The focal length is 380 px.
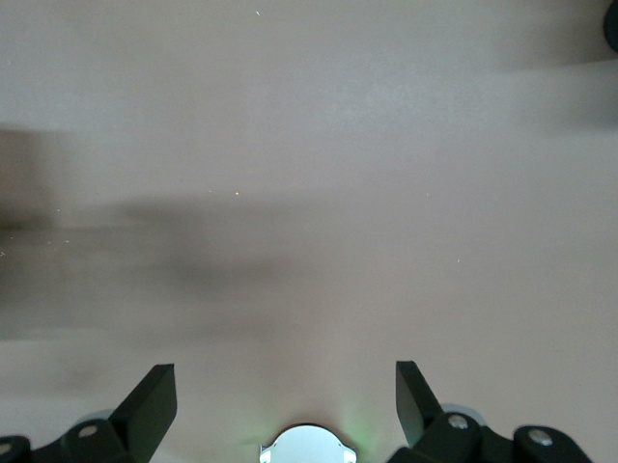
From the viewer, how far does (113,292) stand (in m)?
0.666

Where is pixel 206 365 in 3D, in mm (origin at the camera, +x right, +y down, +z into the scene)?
(-196, 246, 693)

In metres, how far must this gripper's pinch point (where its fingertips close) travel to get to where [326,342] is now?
0.531

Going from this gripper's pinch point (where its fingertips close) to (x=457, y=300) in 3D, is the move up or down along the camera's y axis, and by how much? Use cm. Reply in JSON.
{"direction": "down", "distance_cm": 5.8}

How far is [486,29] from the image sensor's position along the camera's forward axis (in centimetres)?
54.9

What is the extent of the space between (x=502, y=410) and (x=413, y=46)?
2.169 feet

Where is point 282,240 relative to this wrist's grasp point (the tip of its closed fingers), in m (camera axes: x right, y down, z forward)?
(-0.038, -0.047, 0.470)

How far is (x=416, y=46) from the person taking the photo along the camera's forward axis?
1.830 feet

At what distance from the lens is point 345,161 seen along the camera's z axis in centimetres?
60.0

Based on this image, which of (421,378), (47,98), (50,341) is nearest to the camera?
(421,378)

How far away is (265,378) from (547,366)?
51.5 cm

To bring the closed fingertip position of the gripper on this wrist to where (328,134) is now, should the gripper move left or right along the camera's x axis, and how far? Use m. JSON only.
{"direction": "right", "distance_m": 0.038}

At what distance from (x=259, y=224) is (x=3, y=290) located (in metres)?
0.489

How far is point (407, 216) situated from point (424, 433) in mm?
532

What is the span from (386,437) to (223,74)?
2.341ft

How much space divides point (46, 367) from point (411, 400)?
817 millimetres

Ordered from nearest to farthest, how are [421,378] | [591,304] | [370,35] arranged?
[421,378]
[370,35]
[591,304]

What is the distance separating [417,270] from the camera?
0.638 metres

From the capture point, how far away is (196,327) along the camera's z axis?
676 mm

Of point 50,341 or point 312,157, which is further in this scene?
point 50,341

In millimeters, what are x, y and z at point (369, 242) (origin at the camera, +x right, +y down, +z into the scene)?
(97, 16, 630)

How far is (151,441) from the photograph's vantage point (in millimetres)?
123

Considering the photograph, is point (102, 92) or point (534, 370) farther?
point (534, 370)

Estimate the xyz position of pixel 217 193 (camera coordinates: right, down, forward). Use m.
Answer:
(-0.155, -0.066, 0.619)

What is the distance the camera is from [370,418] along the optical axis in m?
0.708

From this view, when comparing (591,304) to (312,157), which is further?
(591,304)

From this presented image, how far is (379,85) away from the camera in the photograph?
1.877 ft
